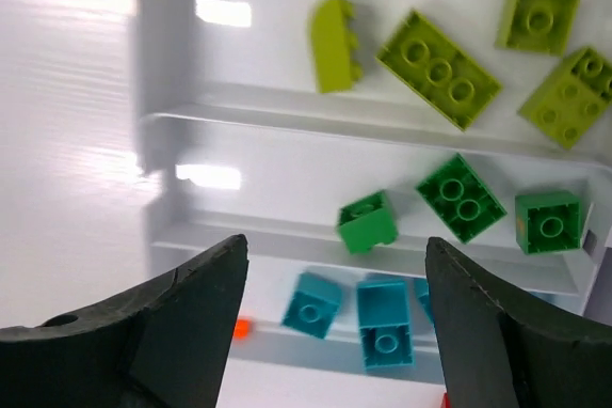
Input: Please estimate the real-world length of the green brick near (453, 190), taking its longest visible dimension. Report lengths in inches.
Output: around 2 in
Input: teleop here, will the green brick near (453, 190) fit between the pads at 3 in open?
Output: yes
